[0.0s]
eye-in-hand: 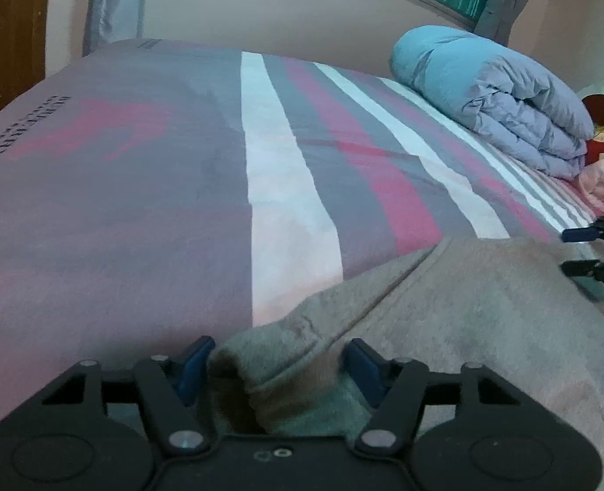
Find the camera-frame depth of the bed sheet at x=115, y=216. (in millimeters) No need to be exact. I'd estimate 169 millimeters.
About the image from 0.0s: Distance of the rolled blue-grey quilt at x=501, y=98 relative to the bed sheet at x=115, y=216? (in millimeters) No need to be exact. My estimate is 791 millimeters.
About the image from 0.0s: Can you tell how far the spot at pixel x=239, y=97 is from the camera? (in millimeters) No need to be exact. 386 millimeters from the camera.
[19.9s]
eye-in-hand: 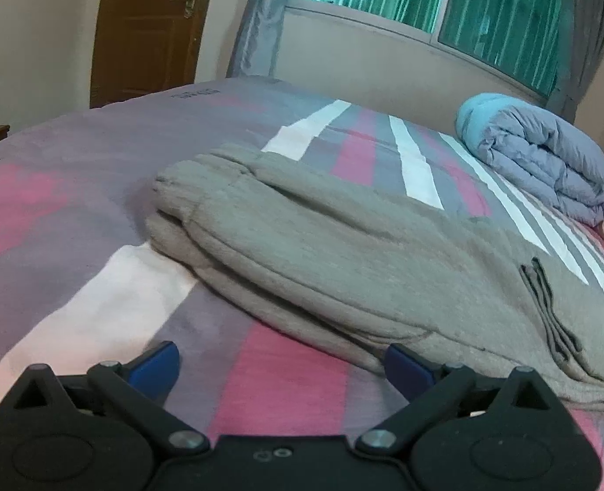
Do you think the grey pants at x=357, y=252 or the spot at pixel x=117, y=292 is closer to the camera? The spot at pixel x=117, y=292 is the nearer one.
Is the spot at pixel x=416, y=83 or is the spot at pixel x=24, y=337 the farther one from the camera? I think the spot at pixel x=416, y=83.
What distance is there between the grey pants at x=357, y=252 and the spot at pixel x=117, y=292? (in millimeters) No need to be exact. Roughly 149 millimeters in a straight line.
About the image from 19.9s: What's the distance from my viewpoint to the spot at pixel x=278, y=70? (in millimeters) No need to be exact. The spot at pixel x=278, y=70 sits about 1565 millimeters away.
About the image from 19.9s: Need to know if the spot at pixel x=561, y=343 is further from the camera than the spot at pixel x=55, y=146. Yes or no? no
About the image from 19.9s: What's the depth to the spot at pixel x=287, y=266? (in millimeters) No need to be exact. Close to 178 millimeters.
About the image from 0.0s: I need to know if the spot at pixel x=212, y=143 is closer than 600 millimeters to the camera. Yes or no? yes
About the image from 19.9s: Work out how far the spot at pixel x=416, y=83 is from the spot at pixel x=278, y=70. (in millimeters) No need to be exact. Around 733 millimeters.
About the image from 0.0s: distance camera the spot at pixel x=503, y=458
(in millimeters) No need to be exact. About 45 millimeters.
